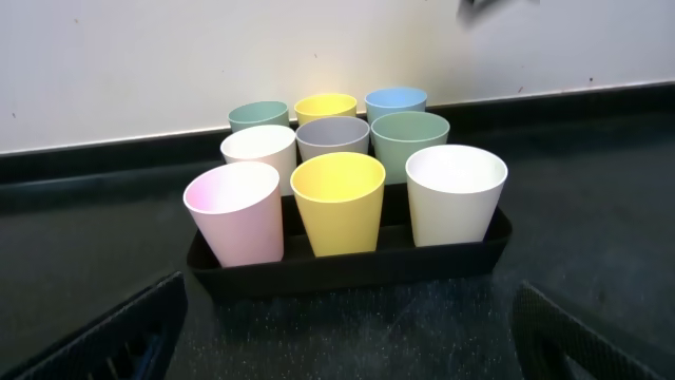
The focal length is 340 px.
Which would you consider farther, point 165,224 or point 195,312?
point 165,224

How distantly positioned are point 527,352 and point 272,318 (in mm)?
218

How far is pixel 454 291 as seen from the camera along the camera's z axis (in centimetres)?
27.2

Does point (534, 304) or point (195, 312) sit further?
point (195, 312)

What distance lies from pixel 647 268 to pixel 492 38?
317mm

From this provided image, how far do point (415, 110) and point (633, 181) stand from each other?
25.3 centimetres

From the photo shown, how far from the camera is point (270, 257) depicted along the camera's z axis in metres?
0.288

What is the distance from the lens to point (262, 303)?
0.925 ft

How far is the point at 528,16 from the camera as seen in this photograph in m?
0.435

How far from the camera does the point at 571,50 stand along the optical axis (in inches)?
18.12

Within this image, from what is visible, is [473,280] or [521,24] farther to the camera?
[521,24]

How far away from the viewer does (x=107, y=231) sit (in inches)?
15.28

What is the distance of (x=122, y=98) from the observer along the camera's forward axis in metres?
0.463

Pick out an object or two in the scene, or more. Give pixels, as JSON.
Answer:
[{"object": "cups", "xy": [332, 137]}]

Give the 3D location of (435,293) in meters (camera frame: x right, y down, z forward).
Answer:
(0.084, 0.082, 0.272)

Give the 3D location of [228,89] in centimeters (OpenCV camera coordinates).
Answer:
(-13.7, -13.7, 46.1)

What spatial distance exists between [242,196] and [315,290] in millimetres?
103

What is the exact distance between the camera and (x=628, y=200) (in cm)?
34.8
